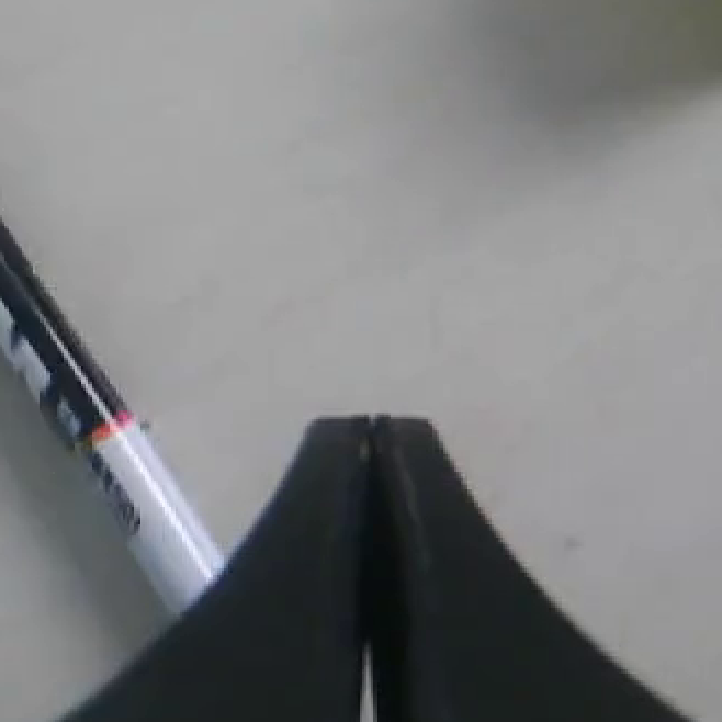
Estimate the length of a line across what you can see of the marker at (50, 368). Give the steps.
True size ~ 1.4 cm
Edge pixels: (27, 384), (84, 346)
Size in pixels = sqrt((84 - 27)**2 + (384 - 346)**2) = 69 px
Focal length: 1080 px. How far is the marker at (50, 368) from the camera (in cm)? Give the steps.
Depth = focal length * true size / size in pixels = 1080 * 1.4 / 69 = 21.9 cm
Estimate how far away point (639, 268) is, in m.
0.26
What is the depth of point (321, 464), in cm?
10.3
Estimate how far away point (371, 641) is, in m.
0.10
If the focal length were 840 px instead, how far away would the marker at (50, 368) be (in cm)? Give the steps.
Depth = focal length * true size / size in pixels = 840 * 1.4 / 69 = 17.0 cm
